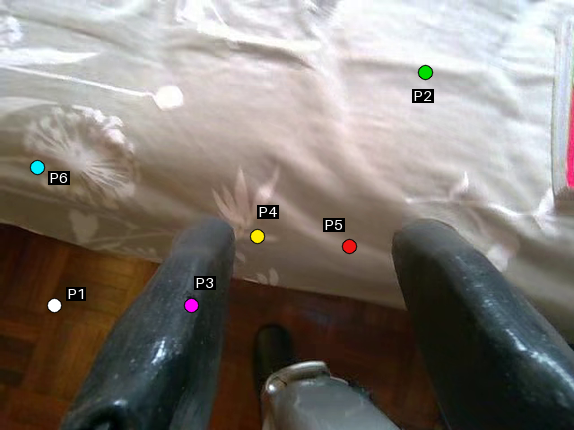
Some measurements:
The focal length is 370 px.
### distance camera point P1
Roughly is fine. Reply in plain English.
About 68 centimeters.

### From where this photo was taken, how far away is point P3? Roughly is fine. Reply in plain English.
Approximately 6 centimeters.

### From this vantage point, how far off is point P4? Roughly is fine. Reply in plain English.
Roughly 29 centimeters.

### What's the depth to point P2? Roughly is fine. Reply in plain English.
Approximately 29 centimeters.

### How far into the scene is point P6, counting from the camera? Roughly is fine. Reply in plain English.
Maybe 28 centimeters.

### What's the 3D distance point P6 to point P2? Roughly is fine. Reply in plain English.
31 centimeters

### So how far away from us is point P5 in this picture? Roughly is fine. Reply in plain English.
29 centimeters from the camera.

